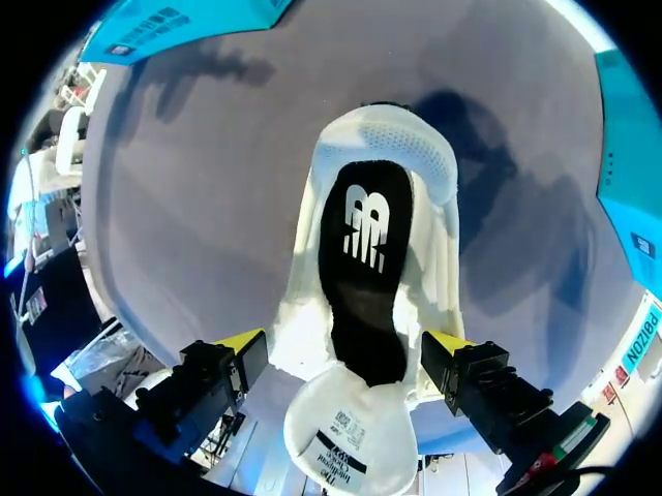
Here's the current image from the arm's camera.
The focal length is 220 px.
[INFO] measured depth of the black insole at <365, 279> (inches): 6.0
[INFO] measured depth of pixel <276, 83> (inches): 5.5
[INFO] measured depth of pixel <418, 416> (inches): 10.7
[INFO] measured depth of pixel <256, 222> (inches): 7.4
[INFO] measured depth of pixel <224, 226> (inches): 7.6
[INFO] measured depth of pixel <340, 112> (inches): 5.7
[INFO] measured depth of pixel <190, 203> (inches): 7.4
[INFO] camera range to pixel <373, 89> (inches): 5.3
